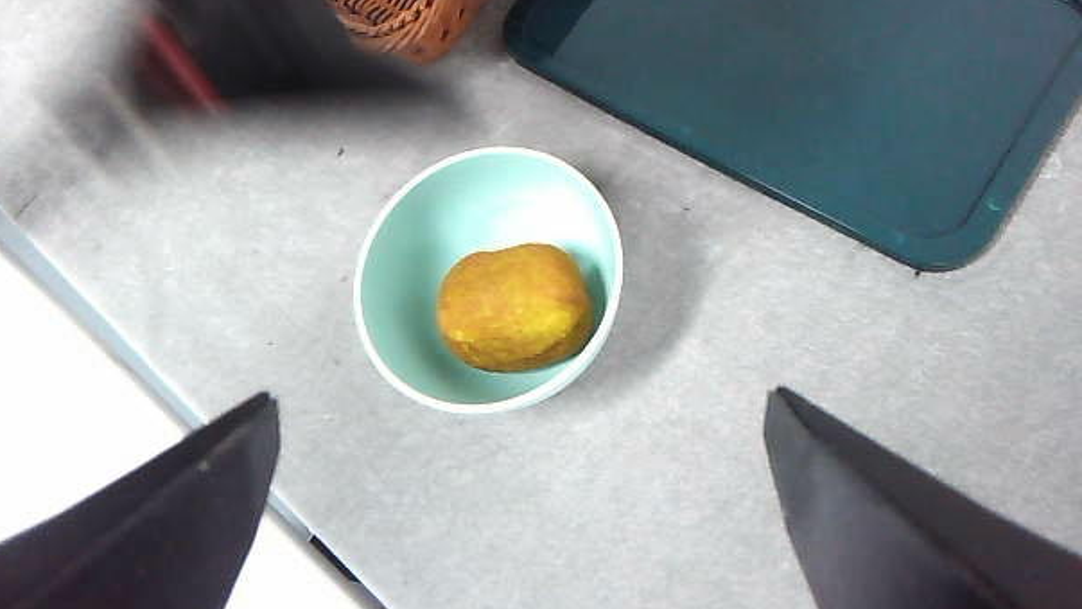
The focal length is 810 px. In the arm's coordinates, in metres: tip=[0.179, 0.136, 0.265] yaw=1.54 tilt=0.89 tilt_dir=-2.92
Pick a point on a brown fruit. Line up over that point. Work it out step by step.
Brown fruit: at (515, 309)
Where the gripper would land: (694, 563)
Error right in the picture ≈ -0.061 m
Error up in the picture ≈ 0.096 m
Picture right, in the arm's axes = (cos(yaw), sin(yaw)) = (cos(1.54), sin(1.54)) = (0.031, 1.000)
Picture up, in the arm's axes = (-sin(yaw), cos(yaw)) = (-1.000, 0.031)
Move = error right × picture right + error up × picture up = -0.061 × (0.031, 1.000) + 0.096 × (-1.000, 0.031) = (-0.098, -0.058) m
Target = tip + move = (0.179, 0.136) + (-0.098, -0.058) = (0.081, 0.078) m
Distance to move = √((-0.098)² + (-0.058)²) = 0.114 m
Lined up already (within 0.02 m)? 0.114 ≥ 0.02, so no
